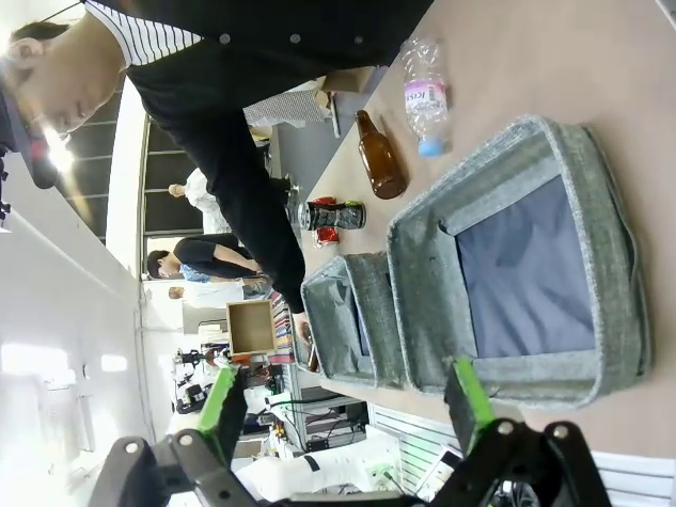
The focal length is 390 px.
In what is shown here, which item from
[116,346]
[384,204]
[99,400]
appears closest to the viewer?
[384,204]

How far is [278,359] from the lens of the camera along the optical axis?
269.1 cm

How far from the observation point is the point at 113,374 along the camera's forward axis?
3724 mm

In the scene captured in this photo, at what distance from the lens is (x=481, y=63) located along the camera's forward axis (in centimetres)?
40.5

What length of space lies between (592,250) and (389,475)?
955 mm

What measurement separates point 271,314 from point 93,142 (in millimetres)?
3902

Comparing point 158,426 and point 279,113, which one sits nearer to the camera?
point 279,113

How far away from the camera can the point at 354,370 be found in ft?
2.677

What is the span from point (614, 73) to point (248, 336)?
2.820 metres

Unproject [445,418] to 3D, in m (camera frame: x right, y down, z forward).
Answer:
(0.163, 0.249, 0.528)

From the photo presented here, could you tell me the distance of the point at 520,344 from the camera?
1.238 feet

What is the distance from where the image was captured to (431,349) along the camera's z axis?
0.471 m

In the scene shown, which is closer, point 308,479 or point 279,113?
point 308,479

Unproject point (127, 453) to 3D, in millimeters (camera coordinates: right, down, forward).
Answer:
(-57, 54, 83)

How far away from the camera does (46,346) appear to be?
2.257 m

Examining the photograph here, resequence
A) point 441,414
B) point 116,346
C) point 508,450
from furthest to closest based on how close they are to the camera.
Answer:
point 116,346
point 441,414
point 508,450

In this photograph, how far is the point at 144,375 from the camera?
15.986ft

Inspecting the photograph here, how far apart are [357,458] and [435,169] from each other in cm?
82.9

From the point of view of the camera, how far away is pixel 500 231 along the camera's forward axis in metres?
0.404

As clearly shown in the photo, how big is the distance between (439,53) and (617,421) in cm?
50.1

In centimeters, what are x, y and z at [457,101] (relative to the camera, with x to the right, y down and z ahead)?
(15.6, -19.8, 46.1)

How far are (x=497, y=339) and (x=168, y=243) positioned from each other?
5446 mm

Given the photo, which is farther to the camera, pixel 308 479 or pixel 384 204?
pixel 308 479
